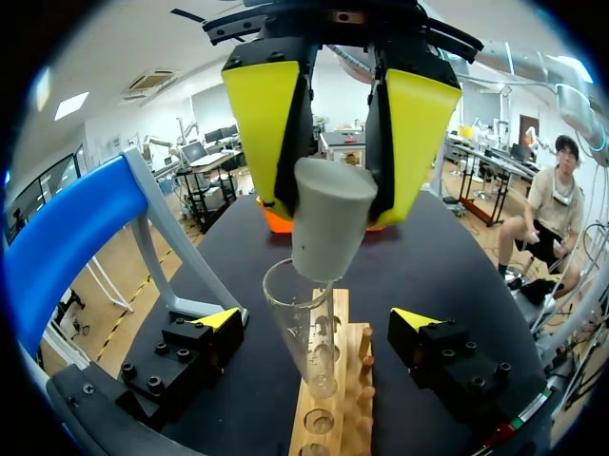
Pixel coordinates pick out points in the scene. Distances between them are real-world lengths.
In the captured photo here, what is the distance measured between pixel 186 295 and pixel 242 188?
120.12 inches

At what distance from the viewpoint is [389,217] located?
67 mm

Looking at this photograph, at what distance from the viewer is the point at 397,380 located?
181mm

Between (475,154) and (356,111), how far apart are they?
11.333ft

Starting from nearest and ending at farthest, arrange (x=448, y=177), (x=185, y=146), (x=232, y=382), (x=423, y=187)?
(x=232, y=382) < (x=185, y=146) < (x=423, y=187) < (x=448, y=177)

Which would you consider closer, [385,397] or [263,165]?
[263,165]

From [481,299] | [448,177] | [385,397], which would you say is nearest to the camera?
[385,397]

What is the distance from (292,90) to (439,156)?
8.069 feet

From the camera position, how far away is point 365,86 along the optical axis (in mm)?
3790

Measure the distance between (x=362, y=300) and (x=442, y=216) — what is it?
373 millimetres

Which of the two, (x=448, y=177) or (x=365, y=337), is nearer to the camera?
(x=365, y=337)

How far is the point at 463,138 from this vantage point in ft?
10.49

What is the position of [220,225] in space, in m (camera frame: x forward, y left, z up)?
(0.526, 0.264, 0.035)

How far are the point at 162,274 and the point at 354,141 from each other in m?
1.76

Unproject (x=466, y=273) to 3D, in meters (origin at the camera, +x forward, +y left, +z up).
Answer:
(0.301, -0.292, -0.067)

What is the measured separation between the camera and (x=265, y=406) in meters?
0.17

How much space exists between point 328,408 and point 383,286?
0.21 metres

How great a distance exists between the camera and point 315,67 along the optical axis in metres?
3.56

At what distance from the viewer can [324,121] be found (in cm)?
364.9

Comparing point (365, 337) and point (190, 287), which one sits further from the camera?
point (190, 287)

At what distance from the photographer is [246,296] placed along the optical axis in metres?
0.32

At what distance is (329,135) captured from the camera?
2191 millimetres

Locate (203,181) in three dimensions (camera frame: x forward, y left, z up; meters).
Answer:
(2.493, 1.580, 0.800)
